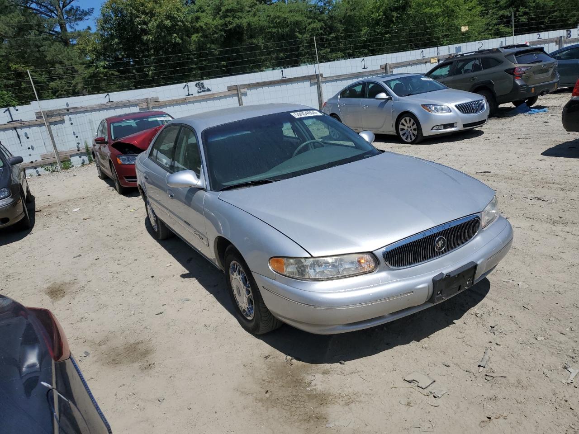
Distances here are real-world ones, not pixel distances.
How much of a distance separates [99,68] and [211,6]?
9.98 meters

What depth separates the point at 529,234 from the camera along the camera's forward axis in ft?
16.2

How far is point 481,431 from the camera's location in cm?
259

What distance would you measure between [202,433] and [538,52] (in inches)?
509

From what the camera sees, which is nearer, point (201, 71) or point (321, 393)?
point (321, 393)

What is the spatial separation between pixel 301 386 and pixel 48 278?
390 cm

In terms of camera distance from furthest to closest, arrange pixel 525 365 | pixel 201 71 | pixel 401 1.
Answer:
1. pixel 401 1
2. pixel 201 71
3. pixel 525 365

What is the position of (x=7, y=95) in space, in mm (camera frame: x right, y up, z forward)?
(-12541, 5409, 21781)

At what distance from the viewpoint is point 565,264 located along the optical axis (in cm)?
420

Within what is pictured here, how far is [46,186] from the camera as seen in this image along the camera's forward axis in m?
11.9

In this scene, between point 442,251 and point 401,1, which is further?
point 401,1

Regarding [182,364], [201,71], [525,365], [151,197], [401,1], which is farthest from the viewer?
[401,1]

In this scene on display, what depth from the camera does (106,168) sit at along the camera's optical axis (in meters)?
10.2

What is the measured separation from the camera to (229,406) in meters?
3.06

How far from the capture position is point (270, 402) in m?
3.05

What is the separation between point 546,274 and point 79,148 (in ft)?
44.7

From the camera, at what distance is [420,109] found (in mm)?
10055

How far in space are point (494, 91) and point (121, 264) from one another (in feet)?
33.9

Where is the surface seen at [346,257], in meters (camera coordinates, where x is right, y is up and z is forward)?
(0.35, -0.25, 2.98)

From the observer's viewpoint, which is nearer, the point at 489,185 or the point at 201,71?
the point at 489,185

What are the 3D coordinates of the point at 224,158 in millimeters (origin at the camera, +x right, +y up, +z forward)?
(-558, 508, 4207)

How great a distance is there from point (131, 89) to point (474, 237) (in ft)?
78.9

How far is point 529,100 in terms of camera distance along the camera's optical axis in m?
12.8
